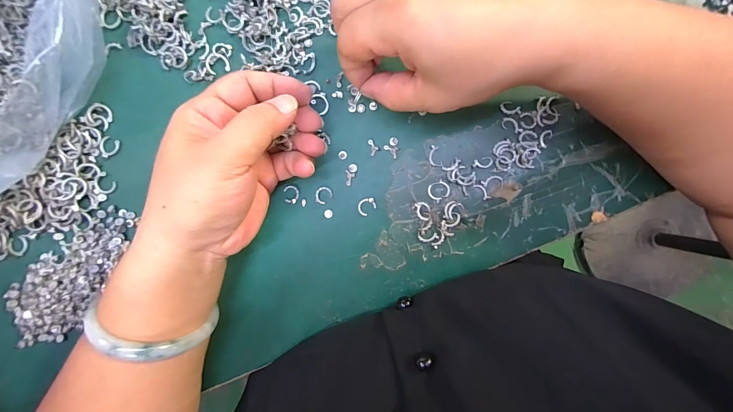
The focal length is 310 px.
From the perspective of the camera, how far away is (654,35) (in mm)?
140

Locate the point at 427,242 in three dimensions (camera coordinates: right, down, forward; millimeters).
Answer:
(45, 27, 230)

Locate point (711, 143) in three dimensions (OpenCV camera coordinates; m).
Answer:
(0.175, -0.032, 0.159)

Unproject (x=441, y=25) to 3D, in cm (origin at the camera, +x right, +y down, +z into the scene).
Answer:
(3.3, -7.9, 13.8)

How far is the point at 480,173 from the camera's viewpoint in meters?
0.226

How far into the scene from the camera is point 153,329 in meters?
0.173

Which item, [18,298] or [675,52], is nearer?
[675,52]

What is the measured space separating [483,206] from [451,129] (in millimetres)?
60

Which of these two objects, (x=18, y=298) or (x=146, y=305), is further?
(x=18, y=298)

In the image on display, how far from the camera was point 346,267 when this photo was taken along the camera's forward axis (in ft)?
0.767

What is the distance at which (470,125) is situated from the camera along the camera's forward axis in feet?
0.744

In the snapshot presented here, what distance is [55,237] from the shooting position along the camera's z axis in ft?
0.777

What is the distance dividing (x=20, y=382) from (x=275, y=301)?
21.3 cm

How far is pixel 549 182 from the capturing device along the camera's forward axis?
0.225 m

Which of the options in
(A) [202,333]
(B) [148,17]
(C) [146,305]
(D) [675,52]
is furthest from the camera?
(B) [148,17]

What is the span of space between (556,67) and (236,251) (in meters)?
0.194

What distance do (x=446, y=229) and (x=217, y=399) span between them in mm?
296

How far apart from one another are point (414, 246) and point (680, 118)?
160 millimetres

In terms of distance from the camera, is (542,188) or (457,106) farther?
(542,188)

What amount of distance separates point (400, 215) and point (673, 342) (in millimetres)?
157

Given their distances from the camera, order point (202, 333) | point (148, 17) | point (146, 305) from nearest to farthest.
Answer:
point (146, 305)
point (202, 333)
point (148, 17)

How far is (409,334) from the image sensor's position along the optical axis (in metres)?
0.185

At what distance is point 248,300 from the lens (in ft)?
0.769
